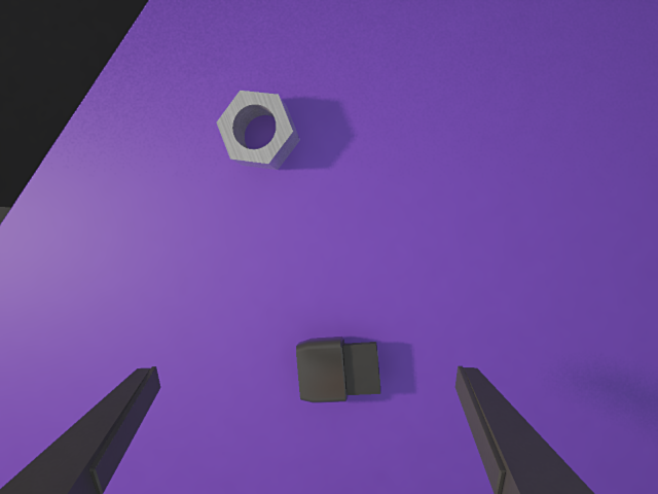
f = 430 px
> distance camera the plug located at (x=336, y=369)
19.8 cm
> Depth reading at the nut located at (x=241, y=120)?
20.8 cm
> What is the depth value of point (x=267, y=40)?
21.5 cm
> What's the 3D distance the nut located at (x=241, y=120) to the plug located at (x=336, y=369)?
12.7 cm
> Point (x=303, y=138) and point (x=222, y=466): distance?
17.1 cm
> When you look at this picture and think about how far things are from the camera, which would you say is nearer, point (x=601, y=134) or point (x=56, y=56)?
point (x=601, y=134)
